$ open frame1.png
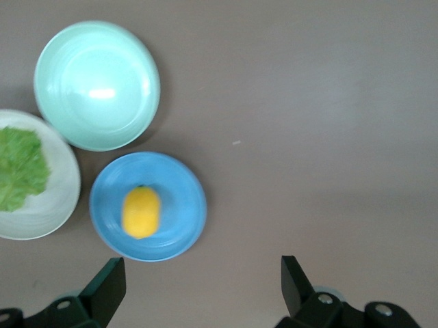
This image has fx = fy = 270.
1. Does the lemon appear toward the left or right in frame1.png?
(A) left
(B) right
A
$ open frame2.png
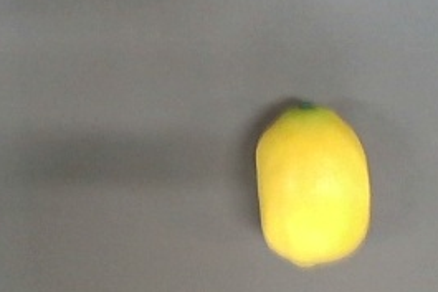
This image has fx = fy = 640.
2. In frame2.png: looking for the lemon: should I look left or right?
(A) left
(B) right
B
